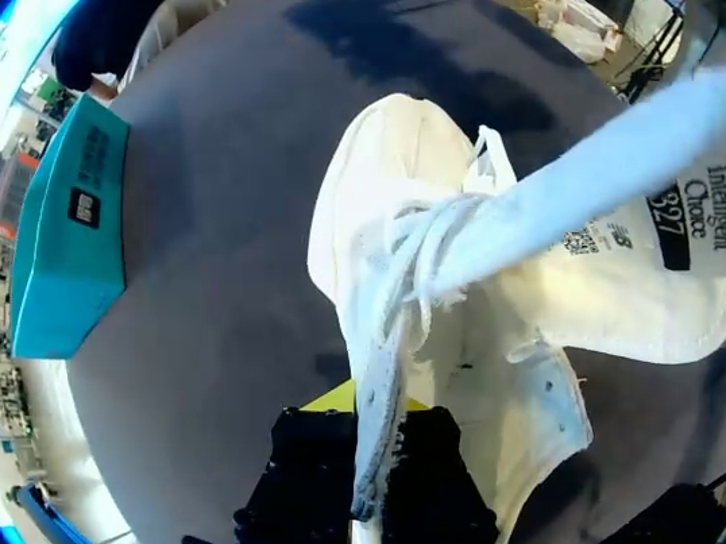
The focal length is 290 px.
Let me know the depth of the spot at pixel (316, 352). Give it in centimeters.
20.5

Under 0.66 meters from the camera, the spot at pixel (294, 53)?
Yes.

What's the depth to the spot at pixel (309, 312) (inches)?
8.3

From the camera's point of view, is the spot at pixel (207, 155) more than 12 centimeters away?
Yes.

